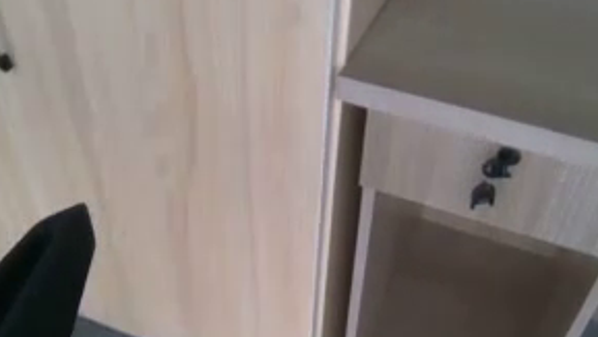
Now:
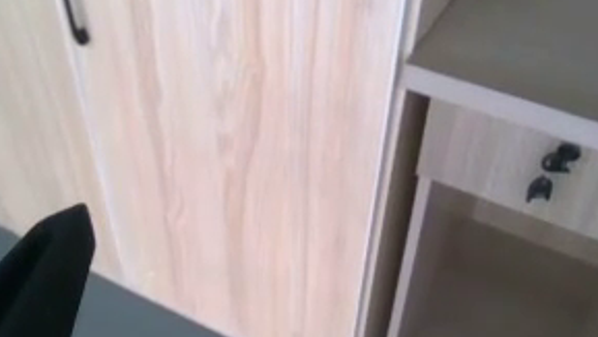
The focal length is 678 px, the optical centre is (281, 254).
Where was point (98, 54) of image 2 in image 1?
[23, 80]
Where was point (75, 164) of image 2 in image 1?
[11, 193]
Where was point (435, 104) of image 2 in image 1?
[372, 115]
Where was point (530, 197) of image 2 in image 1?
[475, 203]
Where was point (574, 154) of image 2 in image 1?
[514, 158]
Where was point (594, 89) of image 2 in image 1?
[530, 92]
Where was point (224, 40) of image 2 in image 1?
[152, 60]
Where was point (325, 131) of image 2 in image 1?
[264, 147]
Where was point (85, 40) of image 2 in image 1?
[9, 66]
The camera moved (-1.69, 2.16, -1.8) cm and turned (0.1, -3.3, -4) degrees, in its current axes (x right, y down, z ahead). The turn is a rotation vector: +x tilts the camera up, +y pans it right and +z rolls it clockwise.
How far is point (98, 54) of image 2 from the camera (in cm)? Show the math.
Same point in image 1: (23, 80)
Lens distortion: small
Corrected for the turn = (23, 80) rotated by (-0.1, 3.3, 4) degrees = (79, 69)
Parallax in x = 79 - 98 = -19 px
Pixels from centre = 79 - 281 = -202 px
Depth = (focal length × move right - pixels from centre × move ahead) / parallax = (678 × (-1.69) - (-202) × (-1.8)) / (-19) = (-1145.82 - 363.6) / (-19) = -1509.42 / (-19) = 79.4 cm
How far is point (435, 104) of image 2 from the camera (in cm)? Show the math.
Same point in image 1: (372, 115)
Lens distortion: small
Corrected for the turn = (372, 115) rotated by (-0.1, 3.3, 4) degrees = (422, 123)
Parallax in y = 123 - 104 = 19 px
Pixels from centre = 123 - 254 = -131 px
Depth = (focal length × move down - pixels from centre × move ahead) / parallax = (678 × 2.16 - (-131) × (-1.8)) / 19 = (1464.48 - 235.8) / 19 = 1228.68 / 19 = 64.7 cm
